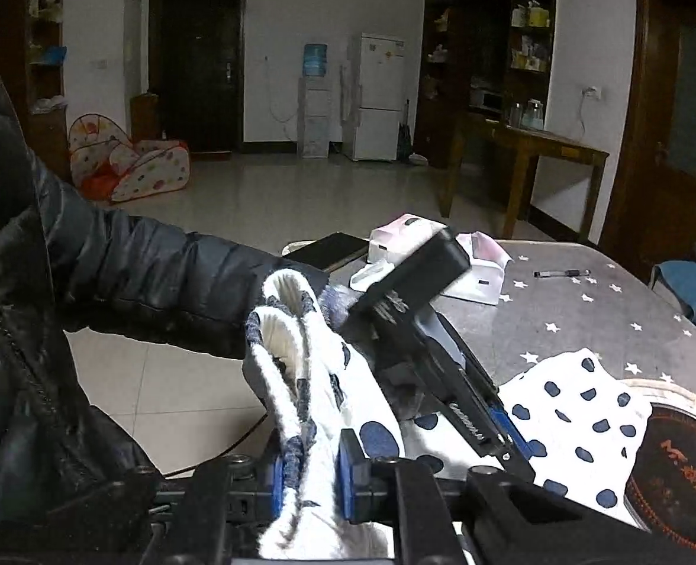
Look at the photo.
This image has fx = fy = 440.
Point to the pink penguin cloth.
pink penguin cloth not visible

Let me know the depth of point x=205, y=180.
roughly 11.7 ft

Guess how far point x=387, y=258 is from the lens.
roughly 2.1 ft

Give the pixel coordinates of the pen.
x=561, y=273

